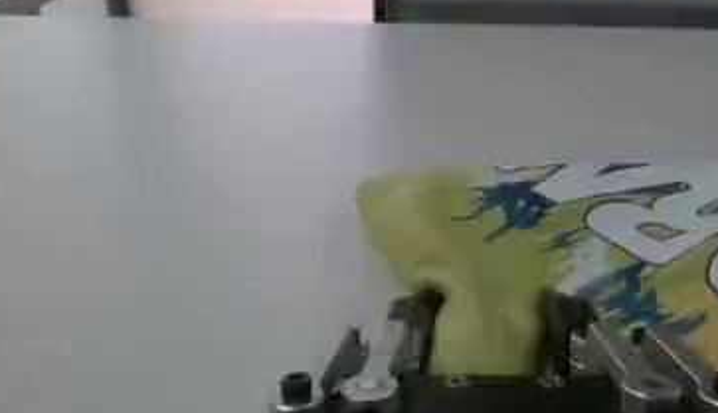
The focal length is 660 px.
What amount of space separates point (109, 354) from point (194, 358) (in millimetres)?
26

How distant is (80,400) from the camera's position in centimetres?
19.5

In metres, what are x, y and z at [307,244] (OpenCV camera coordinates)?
(-0.018, 0.014, 0.252)

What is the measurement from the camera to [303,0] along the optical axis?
1670 millimetres

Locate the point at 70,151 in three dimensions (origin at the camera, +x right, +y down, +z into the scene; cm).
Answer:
(-13.4, -2.7, 32.8)

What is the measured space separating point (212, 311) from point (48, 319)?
0.167ft

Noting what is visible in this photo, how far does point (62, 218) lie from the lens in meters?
0.277

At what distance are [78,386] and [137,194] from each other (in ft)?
0.351

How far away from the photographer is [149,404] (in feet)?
0.630

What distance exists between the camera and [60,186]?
11.78 inches

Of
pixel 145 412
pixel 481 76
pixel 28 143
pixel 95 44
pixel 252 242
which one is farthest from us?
pixel 95 44

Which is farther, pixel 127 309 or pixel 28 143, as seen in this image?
pixel 28 143

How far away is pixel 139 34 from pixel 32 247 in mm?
260

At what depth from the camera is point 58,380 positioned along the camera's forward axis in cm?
20.3

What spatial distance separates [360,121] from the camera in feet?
1.123

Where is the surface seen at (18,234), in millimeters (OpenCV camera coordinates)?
(-127, 10, 269)

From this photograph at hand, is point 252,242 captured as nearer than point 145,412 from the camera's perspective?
No

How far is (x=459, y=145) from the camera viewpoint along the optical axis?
12.28 inches

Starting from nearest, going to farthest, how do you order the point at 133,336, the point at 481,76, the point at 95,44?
the point at 133,336 < the point at 481,76 < the point at 95,44

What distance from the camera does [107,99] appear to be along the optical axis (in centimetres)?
37.8

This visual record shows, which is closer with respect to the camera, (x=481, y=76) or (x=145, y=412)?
(x=145, y=412)

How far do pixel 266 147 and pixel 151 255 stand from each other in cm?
8.8

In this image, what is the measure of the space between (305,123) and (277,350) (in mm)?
162
